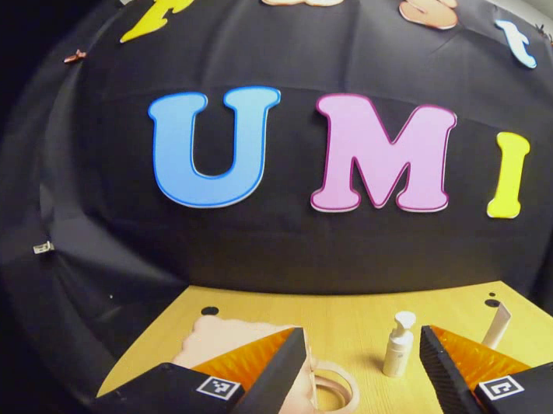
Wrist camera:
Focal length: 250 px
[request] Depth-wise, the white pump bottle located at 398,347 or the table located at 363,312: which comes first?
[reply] The white pump bottle.
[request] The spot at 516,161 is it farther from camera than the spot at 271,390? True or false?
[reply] True.
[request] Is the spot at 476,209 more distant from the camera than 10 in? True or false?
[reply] True.
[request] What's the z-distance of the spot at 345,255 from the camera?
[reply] About 25 in.
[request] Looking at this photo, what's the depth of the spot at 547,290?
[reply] About 19 in.
